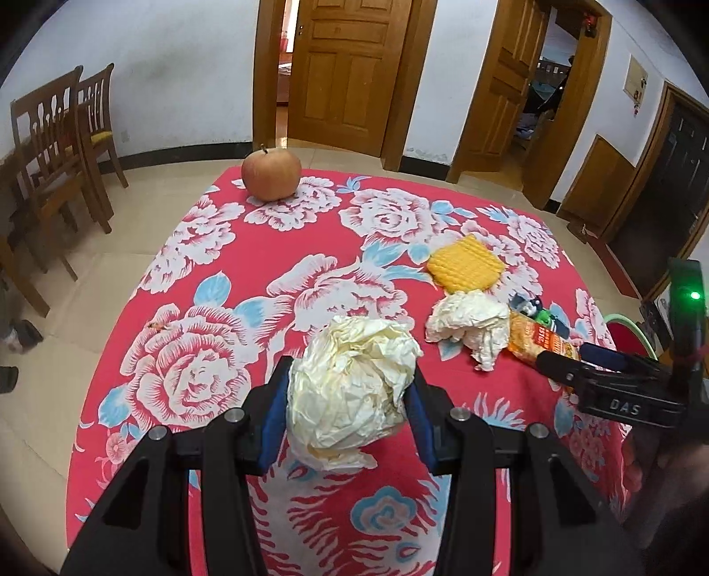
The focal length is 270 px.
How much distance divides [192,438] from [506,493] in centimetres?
19.0

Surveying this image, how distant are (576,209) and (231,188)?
2.698m

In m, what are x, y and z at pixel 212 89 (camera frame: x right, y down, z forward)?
(-0.869, -1.270, 1.174)

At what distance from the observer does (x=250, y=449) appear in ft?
0.207

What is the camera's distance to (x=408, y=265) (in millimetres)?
257

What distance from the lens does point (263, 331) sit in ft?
0.621

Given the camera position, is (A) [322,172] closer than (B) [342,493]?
No

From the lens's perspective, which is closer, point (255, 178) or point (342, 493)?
point (342, 493)

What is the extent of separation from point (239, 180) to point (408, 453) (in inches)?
14.70

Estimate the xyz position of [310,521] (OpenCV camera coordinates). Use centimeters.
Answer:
(-2.3, 12.6, 11.1)

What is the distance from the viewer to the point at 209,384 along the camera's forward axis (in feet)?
0.511

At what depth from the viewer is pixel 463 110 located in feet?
4.346

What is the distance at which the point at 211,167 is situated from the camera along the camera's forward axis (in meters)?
1.492

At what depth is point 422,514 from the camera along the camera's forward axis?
11.8cm

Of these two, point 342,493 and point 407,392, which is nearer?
point 407,392

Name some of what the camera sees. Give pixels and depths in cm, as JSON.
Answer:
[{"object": "crumpled cream paper ball", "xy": [352, 385], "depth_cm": 9.4}]

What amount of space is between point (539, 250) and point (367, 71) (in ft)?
5.776

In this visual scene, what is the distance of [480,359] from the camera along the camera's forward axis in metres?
0.181
